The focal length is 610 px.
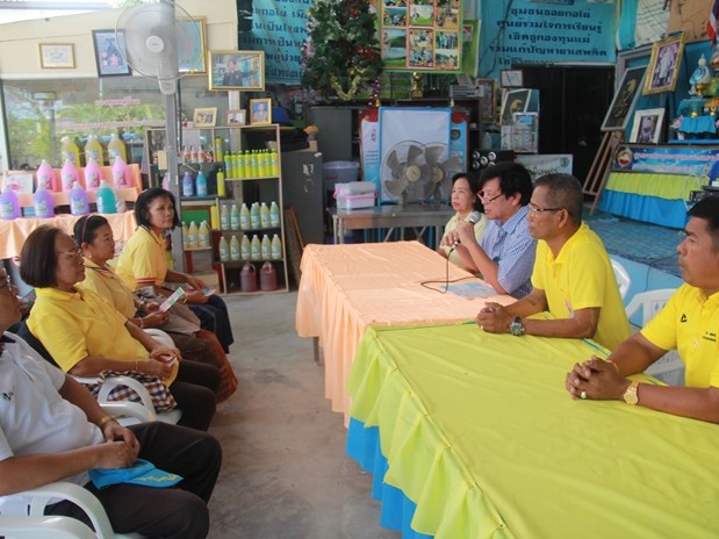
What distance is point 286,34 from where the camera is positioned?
6398 millimetres

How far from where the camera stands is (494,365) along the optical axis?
1.69 meters

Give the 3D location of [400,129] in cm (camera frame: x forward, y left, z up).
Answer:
(607, -40, 139)

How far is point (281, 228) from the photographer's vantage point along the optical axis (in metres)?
5.55

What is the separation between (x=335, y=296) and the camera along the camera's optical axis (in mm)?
2682

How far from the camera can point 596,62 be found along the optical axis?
294 inches

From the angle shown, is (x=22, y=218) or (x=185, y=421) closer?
(x=185, y=421)

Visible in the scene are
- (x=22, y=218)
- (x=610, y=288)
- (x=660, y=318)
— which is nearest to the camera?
(x=660, y=318)

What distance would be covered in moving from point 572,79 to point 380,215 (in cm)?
379

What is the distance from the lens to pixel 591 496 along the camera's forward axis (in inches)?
42.6

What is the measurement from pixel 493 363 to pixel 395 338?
0.34 m

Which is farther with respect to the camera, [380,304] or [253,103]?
[253,103]

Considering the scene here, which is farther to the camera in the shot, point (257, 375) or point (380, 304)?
point (257, 375)

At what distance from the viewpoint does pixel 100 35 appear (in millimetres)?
5334

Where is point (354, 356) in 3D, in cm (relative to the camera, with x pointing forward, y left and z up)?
(206, 2, -29)

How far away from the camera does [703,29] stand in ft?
19.8

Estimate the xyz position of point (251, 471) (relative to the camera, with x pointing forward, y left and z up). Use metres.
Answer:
(2.60, 0.46, -0.86)

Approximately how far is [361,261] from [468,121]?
382 centimetres

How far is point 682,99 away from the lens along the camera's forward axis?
254 inches

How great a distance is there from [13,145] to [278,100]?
101 inches

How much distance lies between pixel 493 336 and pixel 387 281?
92 centimetres

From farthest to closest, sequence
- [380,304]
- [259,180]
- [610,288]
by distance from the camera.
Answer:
[259,180] → [380,304] → [610,288]

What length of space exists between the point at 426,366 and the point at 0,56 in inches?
208
